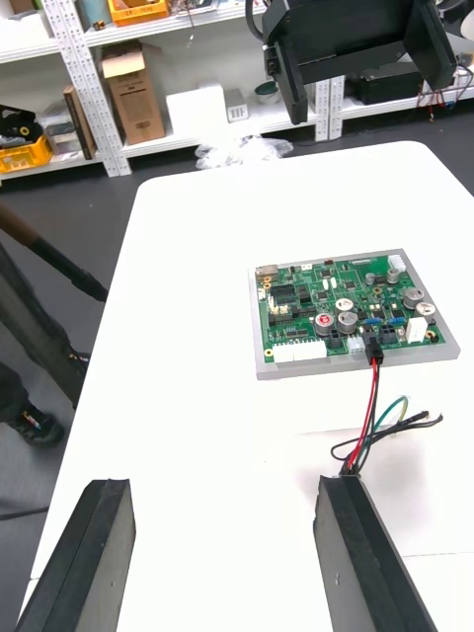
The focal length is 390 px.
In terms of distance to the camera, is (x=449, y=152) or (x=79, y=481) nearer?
(x=79, y=481)

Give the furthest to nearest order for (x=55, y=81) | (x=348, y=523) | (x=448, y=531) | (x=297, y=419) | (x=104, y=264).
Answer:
(x=55, y=81) > (x=104, y=264) > (x=297, y=419) > (x=448, y=531) > (x=348, y=523)

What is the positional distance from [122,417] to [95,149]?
239.9 centimetres

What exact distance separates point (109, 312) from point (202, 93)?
85.94 inches

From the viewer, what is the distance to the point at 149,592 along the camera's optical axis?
0.39 m

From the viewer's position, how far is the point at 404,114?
266.3 cm

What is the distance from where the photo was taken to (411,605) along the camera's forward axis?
0.231ft

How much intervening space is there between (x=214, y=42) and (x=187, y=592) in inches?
113.95

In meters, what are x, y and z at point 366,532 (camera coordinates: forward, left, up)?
(0.086, -0.030, -0.049)

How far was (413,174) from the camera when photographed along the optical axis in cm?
88.6

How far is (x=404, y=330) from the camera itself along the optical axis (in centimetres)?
40.3

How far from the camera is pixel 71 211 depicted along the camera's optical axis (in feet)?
7.45

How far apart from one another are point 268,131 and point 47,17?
4.503ft

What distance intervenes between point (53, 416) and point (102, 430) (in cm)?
101.1

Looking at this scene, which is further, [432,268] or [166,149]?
[166,149]

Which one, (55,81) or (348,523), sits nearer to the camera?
(348,523)

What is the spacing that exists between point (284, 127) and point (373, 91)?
1.966 ft

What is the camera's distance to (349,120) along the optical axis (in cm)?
269.7

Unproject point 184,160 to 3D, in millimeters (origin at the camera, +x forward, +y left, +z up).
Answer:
(2565, 328, 1025)

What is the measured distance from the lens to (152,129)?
2458 mm

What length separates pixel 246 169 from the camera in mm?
1023

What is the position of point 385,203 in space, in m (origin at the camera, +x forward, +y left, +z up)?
(0.816, -0.321, 0.235)

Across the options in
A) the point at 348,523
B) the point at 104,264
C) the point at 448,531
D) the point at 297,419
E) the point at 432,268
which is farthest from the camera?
the point at 104,264
